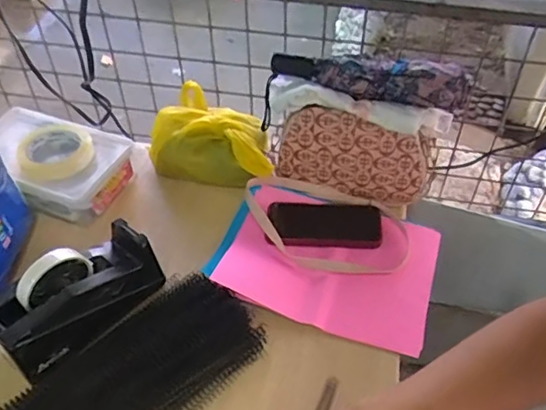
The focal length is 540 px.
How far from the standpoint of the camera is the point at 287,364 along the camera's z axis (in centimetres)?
64.9

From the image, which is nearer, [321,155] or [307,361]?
[307,361]

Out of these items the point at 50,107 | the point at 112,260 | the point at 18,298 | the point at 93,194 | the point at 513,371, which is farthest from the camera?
the point at 50,107

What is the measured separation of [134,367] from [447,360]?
38.3cm

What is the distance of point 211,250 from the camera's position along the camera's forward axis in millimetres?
775

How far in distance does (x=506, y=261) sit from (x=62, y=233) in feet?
2.51

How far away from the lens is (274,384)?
0.63 m

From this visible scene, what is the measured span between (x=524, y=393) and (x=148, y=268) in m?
0.47

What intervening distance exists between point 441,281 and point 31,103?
855mm

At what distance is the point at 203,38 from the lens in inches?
32.82

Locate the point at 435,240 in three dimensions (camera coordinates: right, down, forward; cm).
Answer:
(24.4, 5.3, 80.3)

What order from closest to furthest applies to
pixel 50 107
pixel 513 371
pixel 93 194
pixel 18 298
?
pixel 513 371 < pixel 18 298 < pixel 93 194 < pixel 50 107

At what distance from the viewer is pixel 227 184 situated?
86.5 centimetres

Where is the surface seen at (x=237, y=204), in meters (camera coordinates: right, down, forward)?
(-0.053, 0.000, 0.821)

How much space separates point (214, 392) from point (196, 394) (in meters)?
0.02

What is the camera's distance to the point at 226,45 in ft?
2.74

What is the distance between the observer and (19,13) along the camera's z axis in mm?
861

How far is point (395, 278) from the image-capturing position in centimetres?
73.0

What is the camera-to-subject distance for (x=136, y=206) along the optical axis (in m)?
0.85

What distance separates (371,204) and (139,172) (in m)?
0.38

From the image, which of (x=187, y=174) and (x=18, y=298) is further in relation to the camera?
(x=187, y=174)

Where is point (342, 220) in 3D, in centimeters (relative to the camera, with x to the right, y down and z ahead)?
(11.0, 2.4, 84.9)

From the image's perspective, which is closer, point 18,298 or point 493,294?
point 18,298
